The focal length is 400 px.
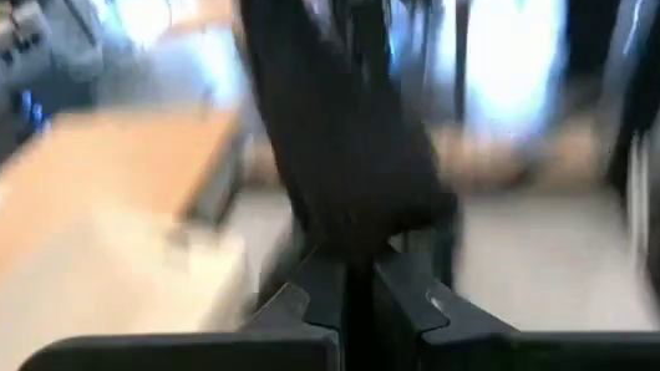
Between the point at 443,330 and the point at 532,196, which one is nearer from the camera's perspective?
the point at 443,330

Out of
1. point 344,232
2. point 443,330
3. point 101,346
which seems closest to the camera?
point 101,346

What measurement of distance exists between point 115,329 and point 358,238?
0.485 m

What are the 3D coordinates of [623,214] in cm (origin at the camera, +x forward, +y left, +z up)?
(64.8, -46.2, -4.6)

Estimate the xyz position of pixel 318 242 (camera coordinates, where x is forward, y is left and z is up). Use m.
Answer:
(0.101, 0.003, -0.014)

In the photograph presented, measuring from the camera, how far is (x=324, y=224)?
101 mm

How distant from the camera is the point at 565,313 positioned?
55.6 cm

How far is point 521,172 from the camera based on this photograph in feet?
2.483

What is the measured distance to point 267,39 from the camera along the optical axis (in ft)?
0.339

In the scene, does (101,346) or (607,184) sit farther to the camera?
(607,184)

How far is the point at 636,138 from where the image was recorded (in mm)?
726

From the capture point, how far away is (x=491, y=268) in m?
0.629

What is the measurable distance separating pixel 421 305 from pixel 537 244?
2.158 ft

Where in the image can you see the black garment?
(351, 239)

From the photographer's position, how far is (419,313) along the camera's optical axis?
64 mm

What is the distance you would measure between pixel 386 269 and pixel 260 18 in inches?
2.78

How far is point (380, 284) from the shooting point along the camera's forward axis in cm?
7.8

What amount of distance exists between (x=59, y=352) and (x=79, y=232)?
63.7 centimetres
